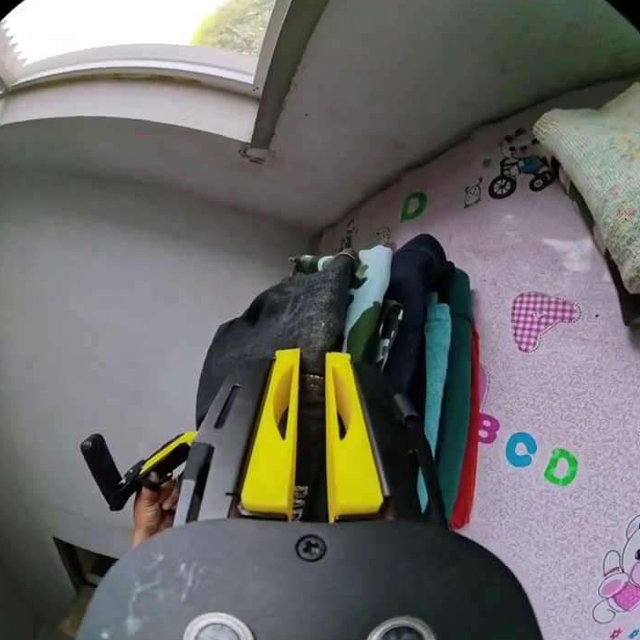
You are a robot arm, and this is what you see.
Can you tell if the point at [403, 527] is closer to the camera than the point at [142, 300]? Return a boolean. Answer: true
Can you tell if the point at [477, 424] is closer to the camera than the point at [122, 393]? Return a boolean. Answer: true
What's the depth to the point at [215, 289]? No need to be exact. Answer: 861mm
i need the depth for the point at [190, 248]
No need to be exact. Answer: 828mm
Determine the distance from the point at [99, 295] to the point at [477, 424]. No need to be exact. Answer: 1090mm
Distance between the point at [215, 289] and the point at [122, 393] please
No need to be exact. Answer: 522mm
How far back from the lens is the point at [99, 295]? No need to be exact. Answer: 708mm
